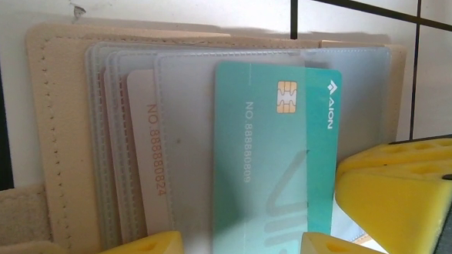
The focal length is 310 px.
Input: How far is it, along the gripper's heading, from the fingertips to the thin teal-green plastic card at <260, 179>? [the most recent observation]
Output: Roughly 0.7 inches.
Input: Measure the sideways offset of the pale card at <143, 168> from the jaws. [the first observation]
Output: Left by 1.1 inches.
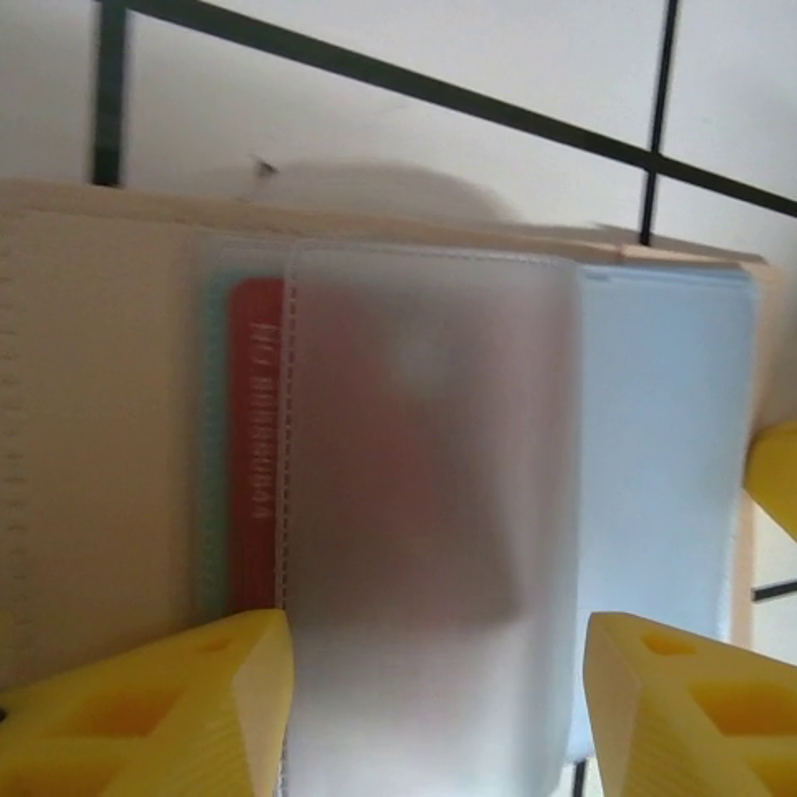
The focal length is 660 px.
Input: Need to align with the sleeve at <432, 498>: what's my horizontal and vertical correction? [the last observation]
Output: Left by 0.0 inches, then up by 0.6 inches.
